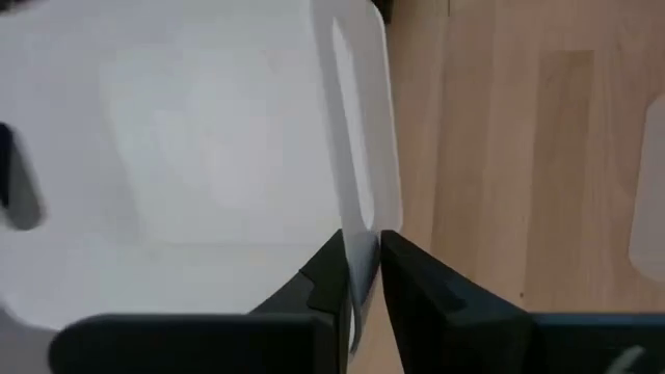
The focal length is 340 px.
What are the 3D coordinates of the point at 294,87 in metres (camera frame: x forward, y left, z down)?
(0.198, 0.024, -0.061)

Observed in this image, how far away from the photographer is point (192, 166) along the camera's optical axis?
212 millimetres

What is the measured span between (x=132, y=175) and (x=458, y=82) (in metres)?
0.336

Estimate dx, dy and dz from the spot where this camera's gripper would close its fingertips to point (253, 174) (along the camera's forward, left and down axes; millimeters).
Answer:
(99, 61, -29)

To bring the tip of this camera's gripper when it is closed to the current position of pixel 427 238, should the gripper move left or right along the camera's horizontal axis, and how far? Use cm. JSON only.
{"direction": "right", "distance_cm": 9.3}

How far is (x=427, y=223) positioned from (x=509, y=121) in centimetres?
14.2

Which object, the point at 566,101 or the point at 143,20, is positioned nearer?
the point at 143,20

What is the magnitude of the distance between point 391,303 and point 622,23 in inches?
16.74

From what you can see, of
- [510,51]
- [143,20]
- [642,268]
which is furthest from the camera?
[510,51]

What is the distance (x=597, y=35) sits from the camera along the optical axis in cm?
34.6

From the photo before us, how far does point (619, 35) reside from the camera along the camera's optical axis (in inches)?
13.40

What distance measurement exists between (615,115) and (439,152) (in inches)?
6.86

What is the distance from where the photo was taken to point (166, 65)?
20.3 cm

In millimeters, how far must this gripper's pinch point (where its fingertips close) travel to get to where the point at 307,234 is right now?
97

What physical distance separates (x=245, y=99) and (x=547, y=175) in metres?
0.313

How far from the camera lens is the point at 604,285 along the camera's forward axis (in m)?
0.325

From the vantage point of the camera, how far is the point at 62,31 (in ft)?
0.650

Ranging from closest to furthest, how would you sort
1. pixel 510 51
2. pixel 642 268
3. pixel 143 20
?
pixel 143 20 → pixel 642 268 → pixel 510 51

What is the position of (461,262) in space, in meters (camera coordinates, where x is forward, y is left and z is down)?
(0.363, -0.137, 0.078)

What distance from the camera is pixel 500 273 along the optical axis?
0.351 m

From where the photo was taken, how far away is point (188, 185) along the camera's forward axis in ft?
0.694

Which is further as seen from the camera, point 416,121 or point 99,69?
point 416,121

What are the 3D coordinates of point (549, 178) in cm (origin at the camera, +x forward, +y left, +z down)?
(34.7, -22.2, -1.3)

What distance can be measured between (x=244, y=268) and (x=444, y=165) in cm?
26.2

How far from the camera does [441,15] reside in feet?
1.285

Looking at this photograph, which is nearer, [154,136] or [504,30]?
[154,136]

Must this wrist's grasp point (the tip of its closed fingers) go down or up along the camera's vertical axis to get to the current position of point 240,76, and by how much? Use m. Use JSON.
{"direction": "up", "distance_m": 0.087}
